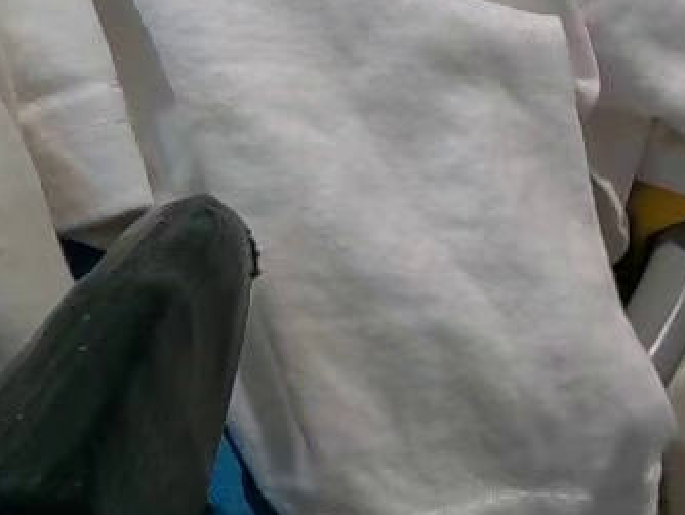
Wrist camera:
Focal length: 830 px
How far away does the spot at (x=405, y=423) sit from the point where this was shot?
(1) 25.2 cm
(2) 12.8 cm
2
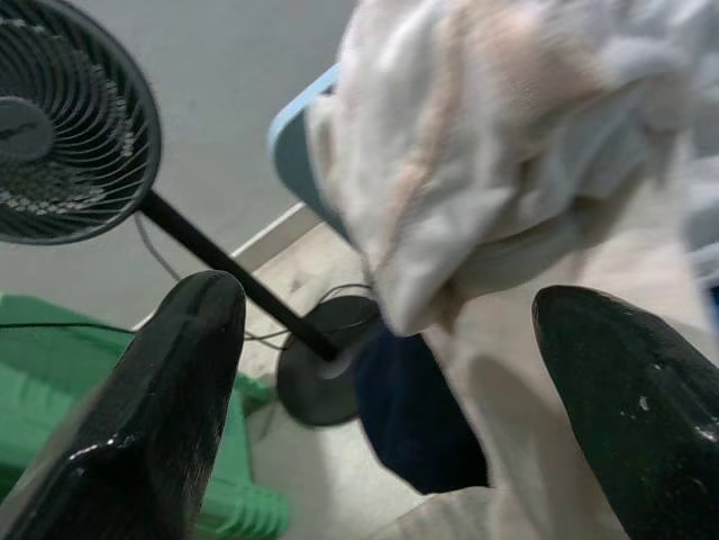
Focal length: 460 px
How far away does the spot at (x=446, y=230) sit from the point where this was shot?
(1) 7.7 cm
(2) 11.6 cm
2
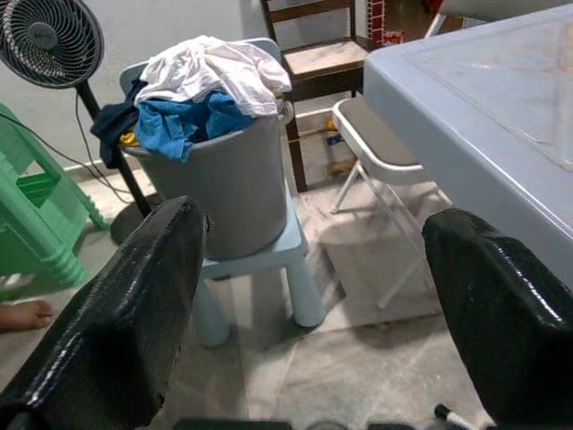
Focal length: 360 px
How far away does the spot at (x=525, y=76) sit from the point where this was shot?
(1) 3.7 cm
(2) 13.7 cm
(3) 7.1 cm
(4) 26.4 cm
4
